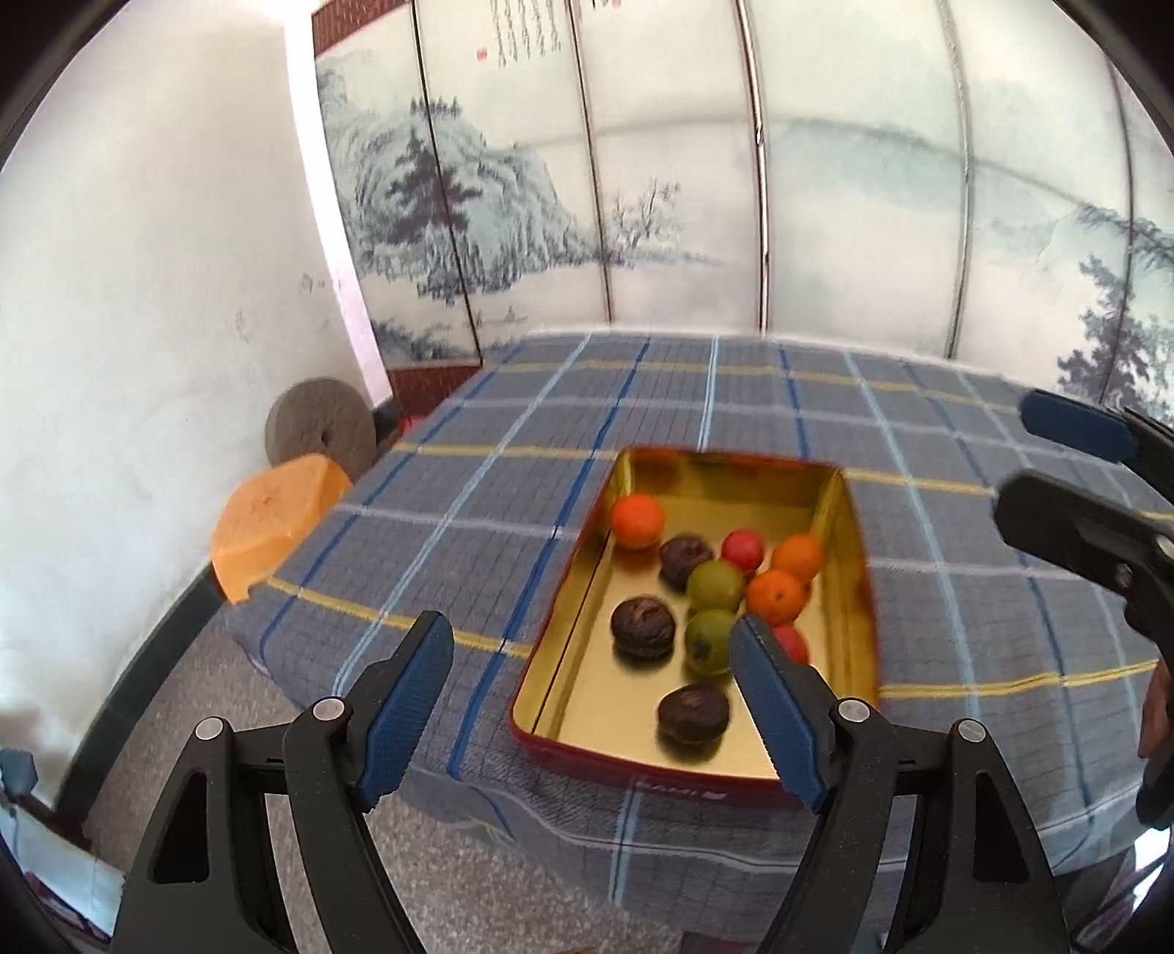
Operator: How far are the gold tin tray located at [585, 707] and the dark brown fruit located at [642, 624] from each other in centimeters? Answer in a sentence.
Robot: The distance of the gold tin tray located at [585, 707] from the dark brown fruit located at [642, 624] is about 5.9 centimeters.
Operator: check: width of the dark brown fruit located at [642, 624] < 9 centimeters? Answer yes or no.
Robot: Yes
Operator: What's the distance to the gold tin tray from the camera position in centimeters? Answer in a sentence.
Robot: The distance from the camera to the gold tin tray is 23.9 centimeters.
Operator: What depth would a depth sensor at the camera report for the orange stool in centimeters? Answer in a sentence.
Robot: The orange stool appears at a camera distance of 73.8 centimeters.
